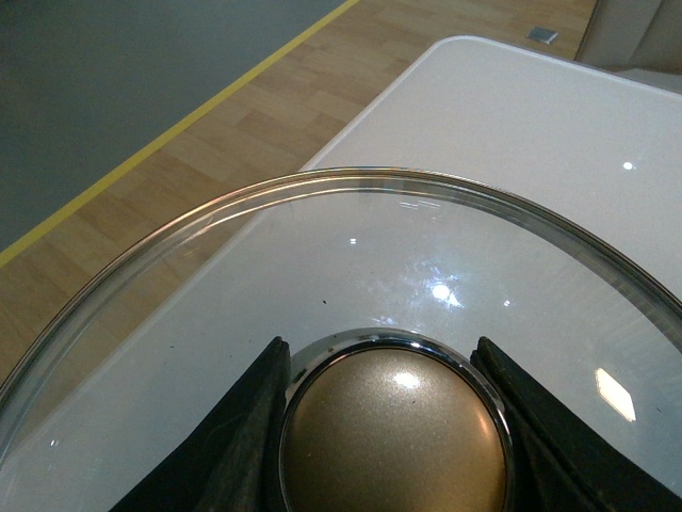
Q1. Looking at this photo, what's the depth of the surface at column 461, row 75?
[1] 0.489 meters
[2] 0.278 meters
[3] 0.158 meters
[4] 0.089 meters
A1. [1] 0.489 meters

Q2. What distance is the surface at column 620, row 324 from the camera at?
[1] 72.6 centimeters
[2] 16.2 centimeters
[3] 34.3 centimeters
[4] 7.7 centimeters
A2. [2] 16.2 centimeters

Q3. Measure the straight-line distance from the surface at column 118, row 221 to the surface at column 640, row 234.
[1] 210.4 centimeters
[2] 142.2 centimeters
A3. [2] 142.2 centimeters

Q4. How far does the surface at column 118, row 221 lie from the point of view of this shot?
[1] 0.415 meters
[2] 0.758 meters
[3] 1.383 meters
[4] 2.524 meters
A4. [3] 1.383 meters

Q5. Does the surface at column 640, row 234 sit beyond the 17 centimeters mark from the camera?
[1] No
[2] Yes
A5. [2] Yes

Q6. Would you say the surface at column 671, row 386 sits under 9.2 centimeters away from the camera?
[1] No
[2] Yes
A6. [1] No

